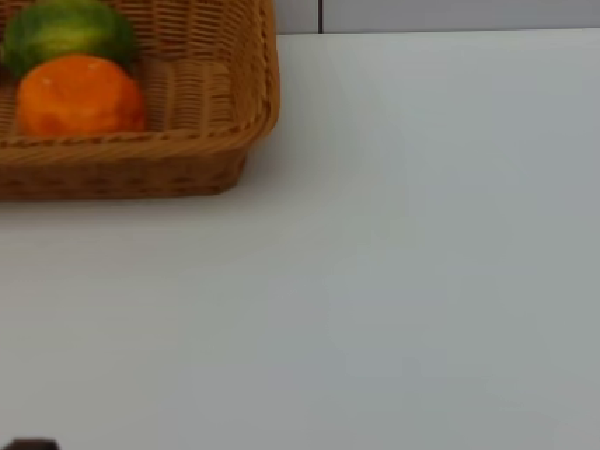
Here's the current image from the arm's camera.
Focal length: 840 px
Prompt: What is the depth value of point (523, 421) in centimeters?
Response: The camera is 42.2 cm from point (523, 421).

Prompt: How far does the camera sit from the orange fruit seen at (79, 97) in centimeters?
Response: Estimated at 51.4 cm.

Prompt: Quick one: depth of the tan basket seen at (121, 161) in centimeters?
Response: Looks like 48.6 cm.

Prompt: What's the range from the camera to point (536, 114) in centimeters?
Response: I'd say 60.8 cm.

